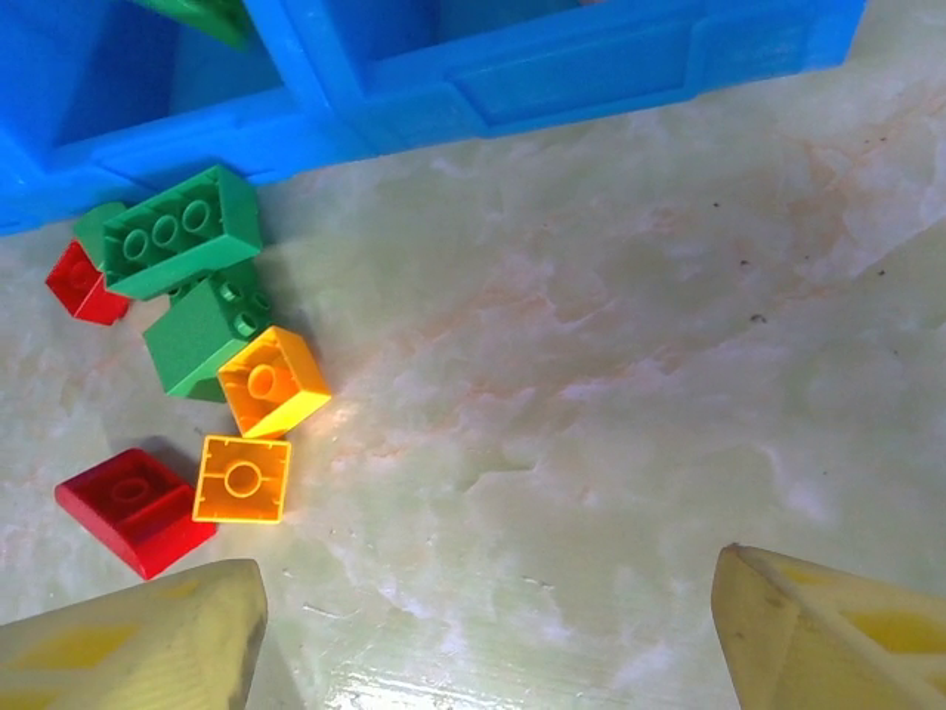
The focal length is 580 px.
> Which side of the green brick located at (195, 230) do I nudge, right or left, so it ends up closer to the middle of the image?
left
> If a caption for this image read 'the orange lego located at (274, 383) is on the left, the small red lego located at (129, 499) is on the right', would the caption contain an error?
yes
